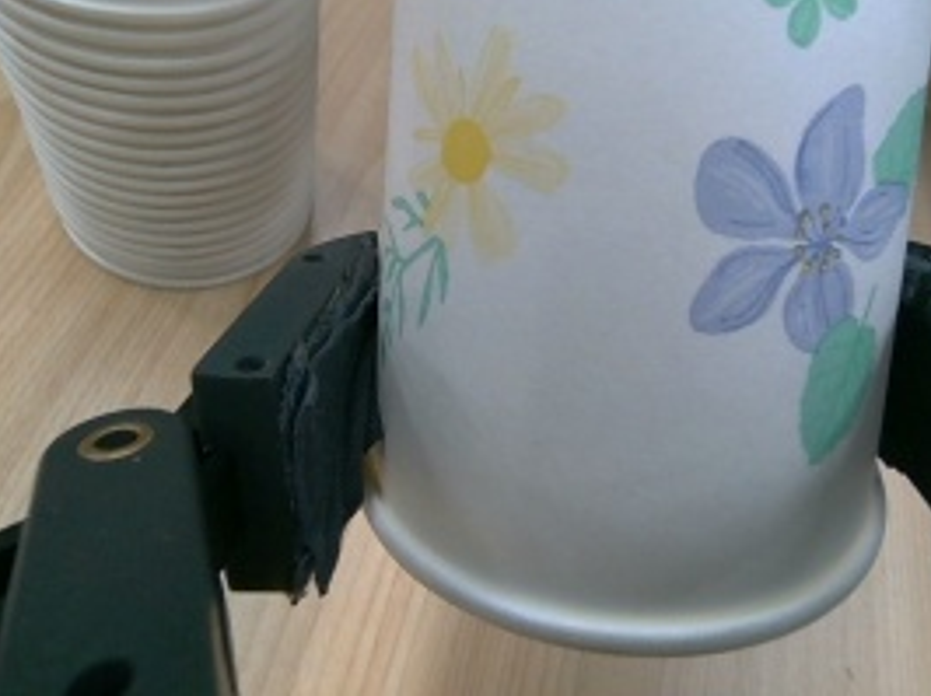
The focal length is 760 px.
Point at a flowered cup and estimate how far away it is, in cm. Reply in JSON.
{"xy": [663, 29], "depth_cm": 6.5}
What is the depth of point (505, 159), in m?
0.071
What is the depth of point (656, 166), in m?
0.067
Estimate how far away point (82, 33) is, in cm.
14.4
